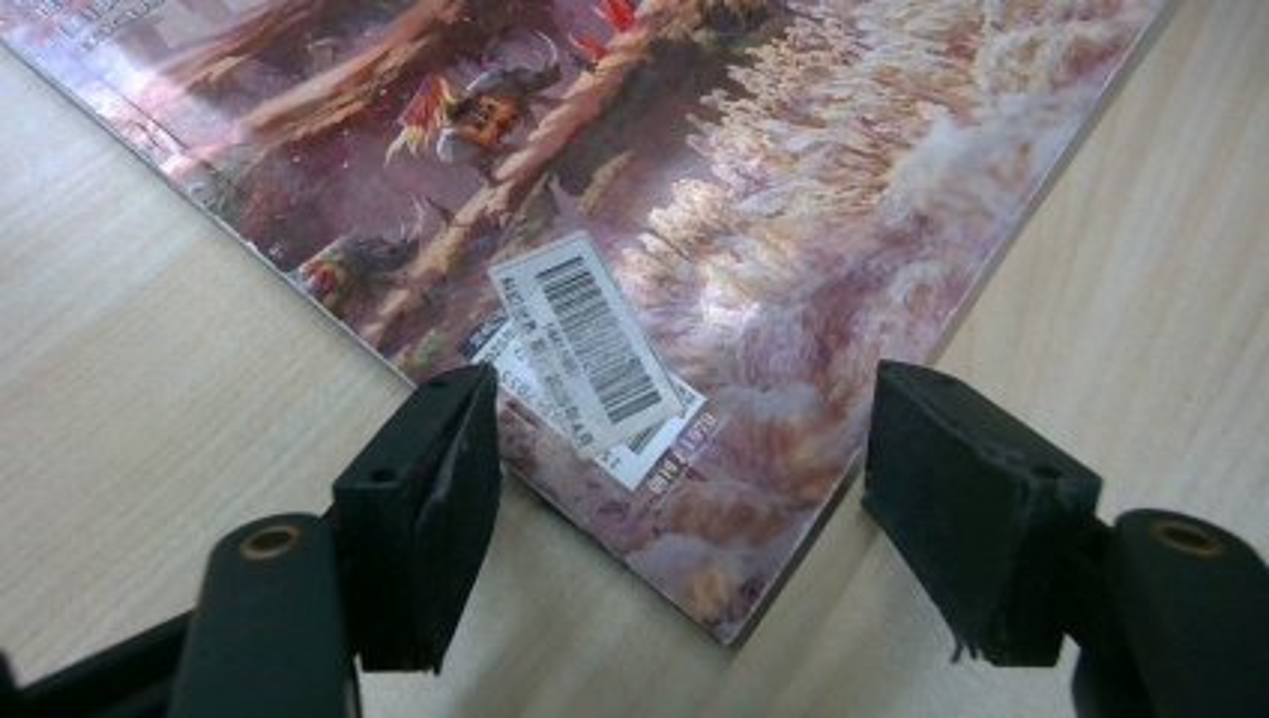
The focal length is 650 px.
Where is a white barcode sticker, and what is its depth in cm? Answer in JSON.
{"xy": [594, 357], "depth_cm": 10.4}
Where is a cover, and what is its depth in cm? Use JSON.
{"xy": [734, 175], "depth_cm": 12.7}
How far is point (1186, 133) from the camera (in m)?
0.14
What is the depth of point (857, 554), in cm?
10.7
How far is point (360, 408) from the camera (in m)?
0.12
